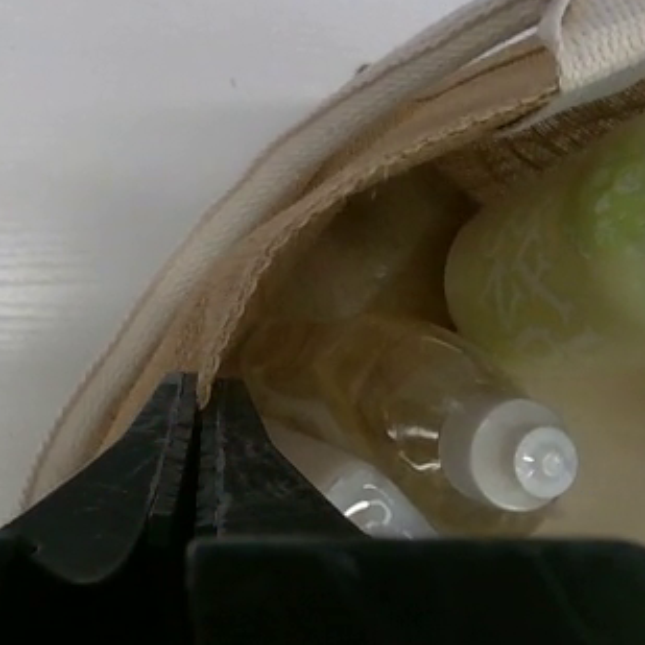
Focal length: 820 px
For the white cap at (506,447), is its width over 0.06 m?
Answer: no
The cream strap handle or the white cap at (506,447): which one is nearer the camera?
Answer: the cream strap handle
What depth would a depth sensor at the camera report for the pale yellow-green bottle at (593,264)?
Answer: around 0.231 m
